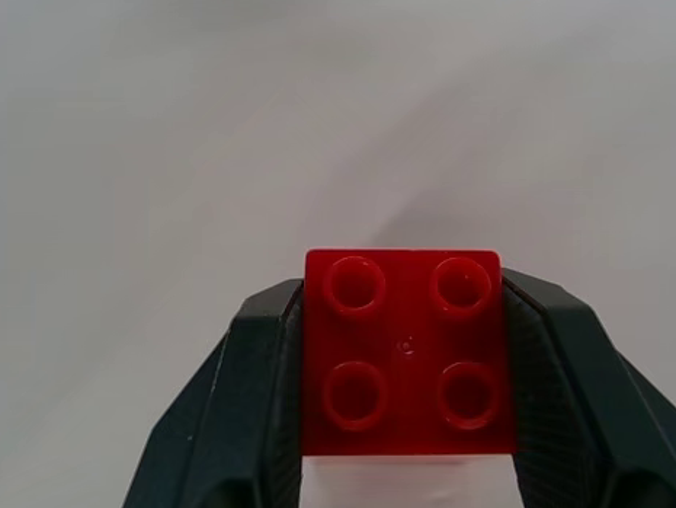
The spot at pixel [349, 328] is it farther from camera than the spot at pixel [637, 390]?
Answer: yep
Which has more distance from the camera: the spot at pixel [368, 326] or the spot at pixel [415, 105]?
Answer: the spot at pixel [415, 105]
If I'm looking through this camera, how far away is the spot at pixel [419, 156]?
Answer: 0.149 metres
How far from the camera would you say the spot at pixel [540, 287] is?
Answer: 0.084 metres
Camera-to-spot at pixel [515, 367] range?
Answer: 0.081 metres
